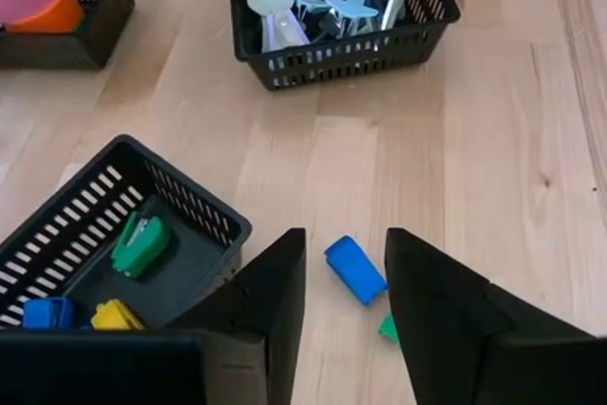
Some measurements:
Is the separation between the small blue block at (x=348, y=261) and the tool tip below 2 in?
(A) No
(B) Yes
(A) No
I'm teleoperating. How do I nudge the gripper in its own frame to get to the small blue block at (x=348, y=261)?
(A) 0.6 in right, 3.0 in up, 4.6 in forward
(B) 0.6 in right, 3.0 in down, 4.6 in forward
(B) 0.6 in right, 3.0 in down, 4.6 in forward
